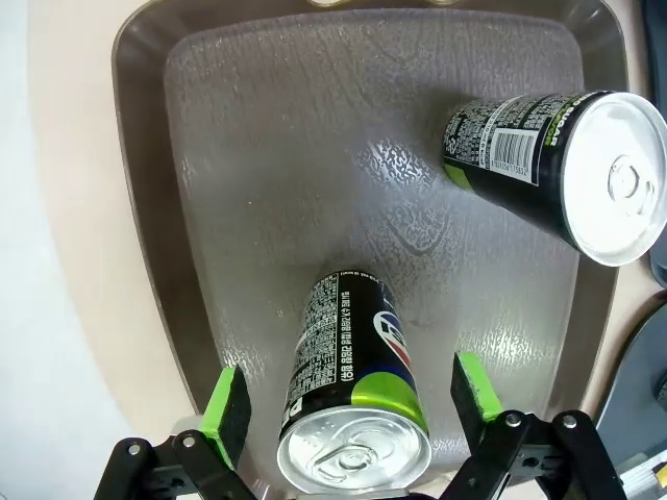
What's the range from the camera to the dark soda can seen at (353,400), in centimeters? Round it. 12 centimetres.
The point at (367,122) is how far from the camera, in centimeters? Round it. 19 centimetres.
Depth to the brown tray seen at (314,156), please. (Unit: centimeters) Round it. 20 centimetres.
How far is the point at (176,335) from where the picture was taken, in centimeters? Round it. 21 centimetres.
